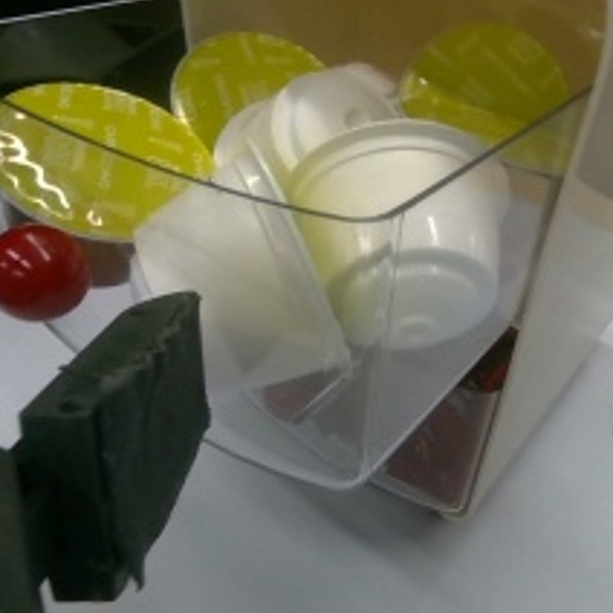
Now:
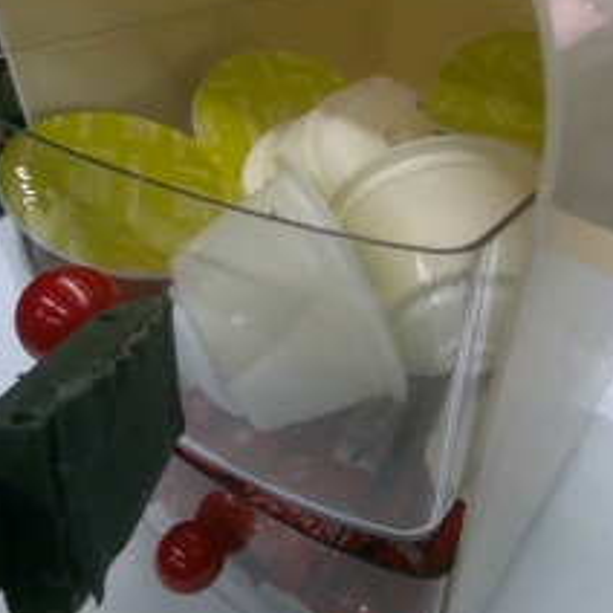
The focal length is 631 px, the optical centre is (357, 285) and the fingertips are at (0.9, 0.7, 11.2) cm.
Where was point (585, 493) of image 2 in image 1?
[587, 400]
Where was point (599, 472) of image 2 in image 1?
[601, 387]
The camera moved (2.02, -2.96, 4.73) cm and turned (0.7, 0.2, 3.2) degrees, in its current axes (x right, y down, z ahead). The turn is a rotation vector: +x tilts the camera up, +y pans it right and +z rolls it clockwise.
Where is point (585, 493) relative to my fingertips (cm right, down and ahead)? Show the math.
Same point in image 1: (587, 400)
Lens distortion: small
Corrected for the turn = (587, 400) rotated by (-0.7, -0.2, -3.2) degrees = (591, 395)
Shift in y = 395 - 493 = -98 px
Pixels from centre = 395 - 285 = 110 px
Depth = (focal length · move down - pixels from centre · move ahead) / shift = (631 · (-2.96) - 110 · 4.73) / (-98) = (-1867.76 - 520.3) / (-98) = -2388.06 / (-98) = 24.4 cm
Right of the camera = (x - centre x) · depth / focal length = (585 - 357) · 24.4 / 631 = 8.8 cm
Down from the camera = (y - centre y) · depth / focal length = (493 - 285) · 24.4 / 631 = 8.0 cm
Offset = (right, down, depth) - fingertips = (8.8, 8.0, 24.4) - (0.9, 0.7, 11.2) = (7.9, 7.3, 13.2) cm
Between the fingers? no
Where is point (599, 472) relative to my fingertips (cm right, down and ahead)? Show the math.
Same point in image 1: (601, 387)
Lens distortion: small
Corrected for the turn = (601, 387) rotated by (-0.7, -0.2, -3.2) degrees = (604, 381)
Shift in y = 381 - 472 = -91 px
Pixels from centre = 381 - 285 = 96 px
Depth = (focal length · move down - pixels from centre · move ahead) / shift = (631 · (-2.96) - 96 · 4.73) / (-91) = (-1867.76 - 454.08) / (-91) = -2321.84 / (-91) = 25.5 cm
Right of the camera = (x - centre x) · depth / focal length = (599 - 357) · 25.5 / 631 = 9.8 cm
Down from the camera = (y - centre y) · depth / focal length = (472 - 285) · 25.5 / 631 = 7.6 cm
Offset = (right, down, depth) - fingertips = (9.8, 7.6, 25.5) - (0.9, 0.7, 11.2) = (8.9, 6.9, 14.3) cm
Between the fingers? no
